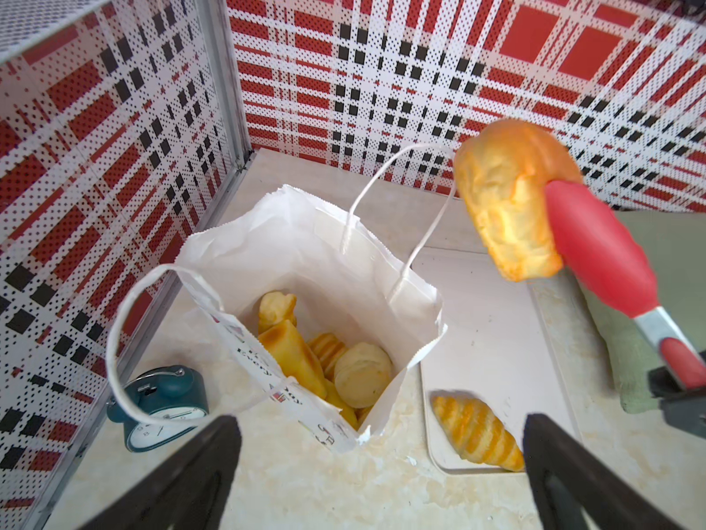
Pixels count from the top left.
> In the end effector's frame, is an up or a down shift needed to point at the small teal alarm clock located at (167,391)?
down
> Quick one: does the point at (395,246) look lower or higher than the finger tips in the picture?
higher
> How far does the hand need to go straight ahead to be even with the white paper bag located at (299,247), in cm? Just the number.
26.7
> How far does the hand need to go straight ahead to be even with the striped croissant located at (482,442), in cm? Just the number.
20.2
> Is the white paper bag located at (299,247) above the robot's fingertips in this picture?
yes
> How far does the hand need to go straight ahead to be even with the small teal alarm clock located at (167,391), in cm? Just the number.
17.9
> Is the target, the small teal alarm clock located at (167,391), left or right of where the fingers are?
left
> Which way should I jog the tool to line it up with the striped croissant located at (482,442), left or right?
right
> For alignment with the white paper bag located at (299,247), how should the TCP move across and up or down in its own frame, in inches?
3.8 left; 2.4 down
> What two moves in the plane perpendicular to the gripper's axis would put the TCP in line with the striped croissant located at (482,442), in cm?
14.5 right; 31.2 down
